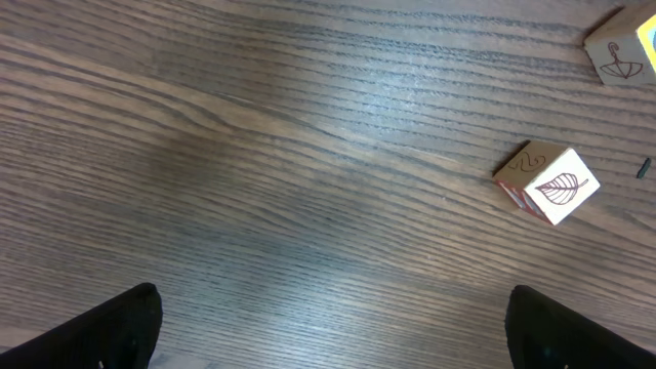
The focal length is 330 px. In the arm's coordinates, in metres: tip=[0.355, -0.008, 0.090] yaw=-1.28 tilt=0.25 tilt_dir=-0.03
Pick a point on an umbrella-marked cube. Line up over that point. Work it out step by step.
Umbrella-marked cube: at (620, 46)
Where the gripper would land: (313, 207)
Gap right in the picture: about 0.148 m
Gap up in the picture: about 0.086 m
Picture right, in the arm's axes = (cos(yaw), sin(yaw)) = (cos(-1.28), sin(-1.28)) = (0.287, -0.958)
Picture up, in the arm's axes = (-sin(yaw), cos(yaw)) = (0.958, 0.287)
Move = gap right * picture right + gap up * picture up = 0.148 * (0.287, -0.958) + 0.086 * (0.958, 0.287) = (0.125, -0.117) m
Goal = tip + move = (0.355, -0.008) + (0.125, -0.117) = (0.480, -0.125) m
Length of the move = sqrt(0.125^2 + (-0.117)^2) = 0.171 m
Already lined up (within 0.02 m)? 0.171 >= 0.02, so no
